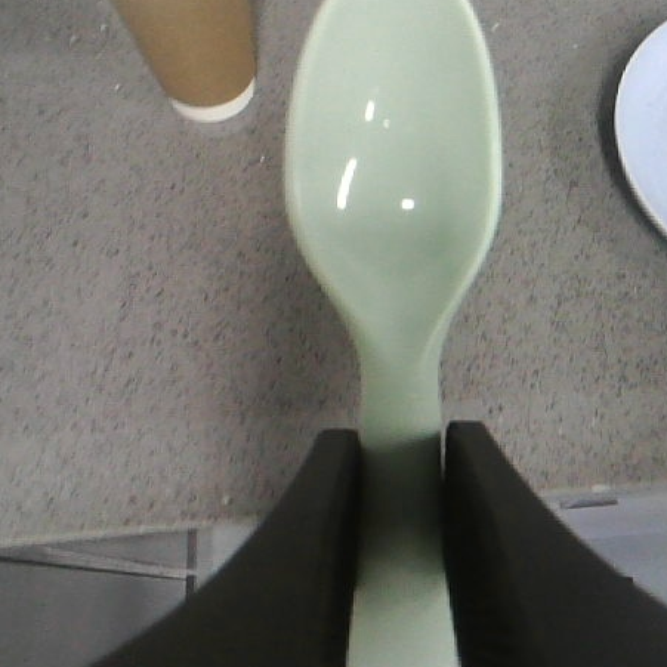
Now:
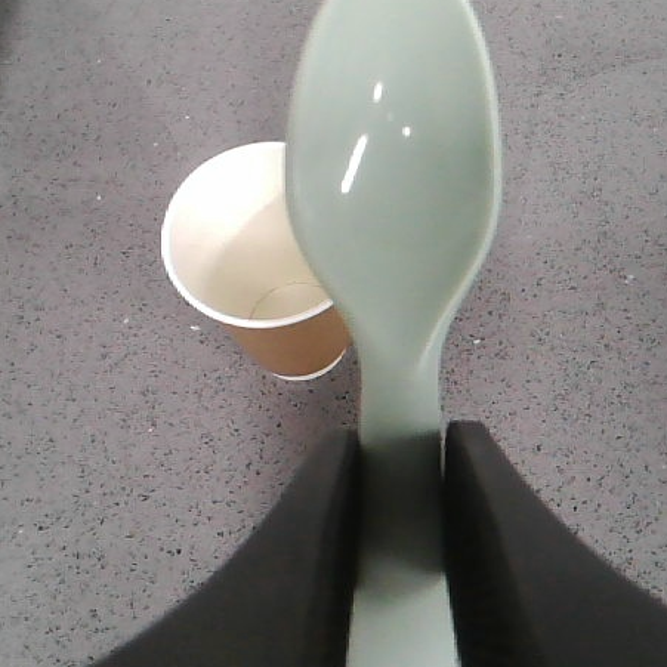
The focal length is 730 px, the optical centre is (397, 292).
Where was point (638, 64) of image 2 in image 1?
out of view
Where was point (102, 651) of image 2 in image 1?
[55, 324]
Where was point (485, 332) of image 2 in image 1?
hidden
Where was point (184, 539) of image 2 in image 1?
[119, 240]
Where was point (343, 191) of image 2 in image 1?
moved
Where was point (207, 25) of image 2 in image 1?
out of view
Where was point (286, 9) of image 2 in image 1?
out of view
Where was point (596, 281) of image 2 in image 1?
hidden
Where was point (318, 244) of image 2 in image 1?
moved
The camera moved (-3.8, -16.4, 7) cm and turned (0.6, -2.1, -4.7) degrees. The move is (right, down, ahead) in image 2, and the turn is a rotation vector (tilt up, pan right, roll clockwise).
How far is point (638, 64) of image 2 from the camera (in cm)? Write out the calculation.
Same point in image 1: out of view, so can't triangulate
Depth by eye ≈ 50.8 cm
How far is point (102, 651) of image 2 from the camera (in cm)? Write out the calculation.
Same point in image 1: (55, 324)
Lens distortion: small
With the camera's turn undone = (55, 324) rotated by (-0.6, 2.1, 4.7) degrees = (85, 304)
Parallax in y = 304 - 651 = -347 px
Pixels from centre = 304 - 292 = 12 px
Depth = (focal length * move down - pixels from centre * move ahead) / parallax = (730 * (-16.4) - 12 * 7) / (-347) = (-11972 - 84) / (-347) = -12056 / (-347) = 34.7 cm
